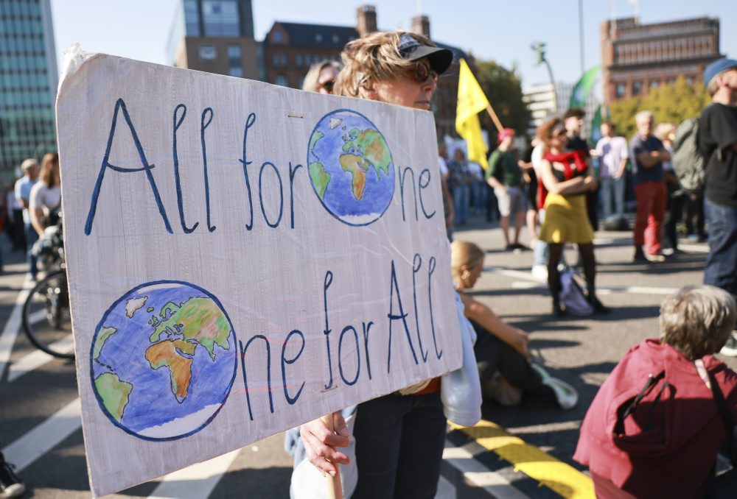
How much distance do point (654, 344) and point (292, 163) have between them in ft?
5.40

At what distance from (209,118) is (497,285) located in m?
6.35

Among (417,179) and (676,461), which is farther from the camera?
(676,461)

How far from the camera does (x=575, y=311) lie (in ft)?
18.0

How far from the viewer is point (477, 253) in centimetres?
344

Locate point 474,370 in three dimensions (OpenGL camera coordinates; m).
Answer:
(0.30, -0.34, -1.72)

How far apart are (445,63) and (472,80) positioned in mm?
4614

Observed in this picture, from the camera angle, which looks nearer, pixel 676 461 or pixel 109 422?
pixel 109 422

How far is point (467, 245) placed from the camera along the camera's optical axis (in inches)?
136

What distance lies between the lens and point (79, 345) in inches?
40.1

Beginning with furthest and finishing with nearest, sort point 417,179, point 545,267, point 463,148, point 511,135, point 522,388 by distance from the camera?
point 463,148, point 511,135, point 545,267, point 522,388, point 417,179

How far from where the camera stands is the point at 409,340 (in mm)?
1561

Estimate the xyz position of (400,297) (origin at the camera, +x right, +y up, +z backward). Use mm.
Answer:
(82, -123, -1549)

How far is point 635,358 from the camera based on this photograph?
89.3 inches

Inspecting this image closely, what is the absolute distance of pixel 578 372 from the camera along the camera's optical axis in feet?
13.3

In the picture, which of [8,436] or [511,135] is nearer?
[8,436]

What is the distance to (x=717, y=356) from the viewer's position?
4.06m

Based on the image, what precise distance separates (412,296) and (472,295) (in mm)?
5239

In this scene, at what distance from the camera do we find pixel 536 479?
2.71 metres

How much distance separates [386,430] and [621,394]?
3.26ft

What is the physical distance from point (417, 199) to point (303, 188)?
0.39 m

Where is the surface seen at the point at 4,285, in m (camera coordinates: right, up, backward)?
(-5.99, -0.59, -10.01)

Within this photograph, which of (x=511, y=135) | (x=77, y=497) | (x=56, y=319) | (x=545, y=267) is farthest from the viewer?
(x=511, y=135)
